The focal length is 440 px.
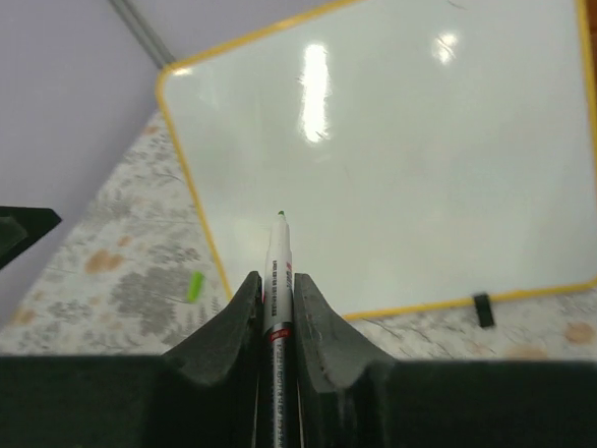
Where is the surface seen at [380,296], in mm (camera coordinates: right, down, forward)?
(78, 69, 420)

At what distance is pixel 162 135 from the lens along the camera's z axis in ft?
2.736

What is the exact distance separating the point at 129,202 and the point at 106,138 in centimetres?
20.3

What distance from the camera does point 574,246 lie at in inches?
14.25

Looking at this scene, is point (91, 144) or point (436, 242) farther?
point (91, 144)

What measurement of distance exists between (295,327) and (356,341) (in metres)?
0.023

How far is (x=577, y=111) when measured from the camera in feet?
1.088

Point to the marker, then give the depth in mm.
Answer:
(281, 261), 146 mm

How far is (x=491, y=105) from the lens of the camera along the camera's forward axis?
1.133 feet

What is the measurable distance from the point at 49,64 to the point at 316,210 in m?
0.630

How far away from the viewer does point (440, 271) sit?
39.8 centimetres

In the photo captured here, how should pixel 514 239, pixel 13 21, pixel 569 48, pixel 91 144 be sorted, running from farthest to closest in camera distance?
pixel 91 144, pixel 13 21, pixel 514 239, pixel 569 48

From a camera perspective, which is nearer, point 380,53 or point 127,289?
point 380,53

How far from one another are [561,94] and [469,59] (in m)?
0.071

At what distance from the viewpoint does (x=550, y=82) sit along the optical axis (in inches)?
13.00

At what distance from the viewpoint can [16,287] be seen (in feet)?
2.474

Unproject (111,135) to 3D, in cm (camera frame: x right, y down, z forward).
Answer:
(-37.9, -17.8, 87.7)

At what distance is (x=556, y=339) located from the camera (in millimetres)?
380
